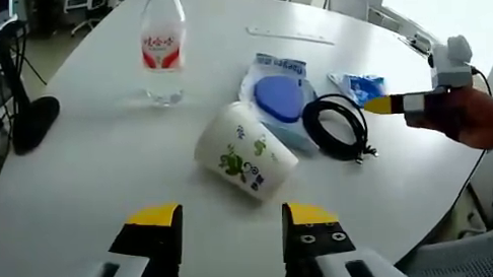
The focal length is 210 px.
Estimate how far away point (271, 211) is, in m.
0.19
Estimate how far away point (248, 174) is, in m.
0.18
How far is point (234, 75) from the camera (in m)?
0.37
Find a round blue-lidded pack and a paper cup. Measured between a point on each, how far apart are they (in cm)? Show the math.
Round blue-lidded pack: pixel (277, 93), depth ≈ 31.6 cm
Paper cup: pixel (236, 146), depth ≈ 17.9 cm
Gap across the image ≈ 8.5 cm
Depth gap = 31.6 - 17.9 = 13.7 cm
Straight-line distance = √(gap across the image² + depth gap²) = √(8.5² + 13.7²) = 16.1 cm
